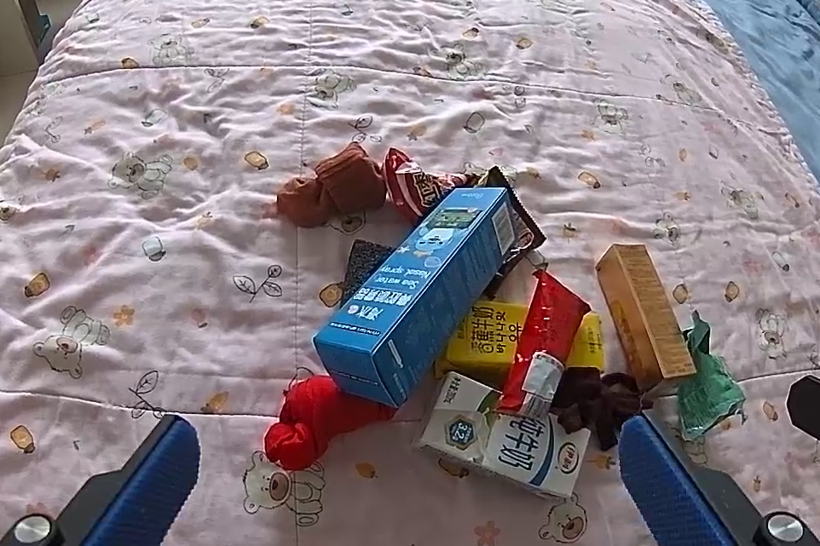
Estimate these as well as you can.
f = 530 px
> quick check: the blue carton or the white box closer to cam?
The blue carton.
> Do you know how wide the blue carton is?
About 61 mm, judging by the image.
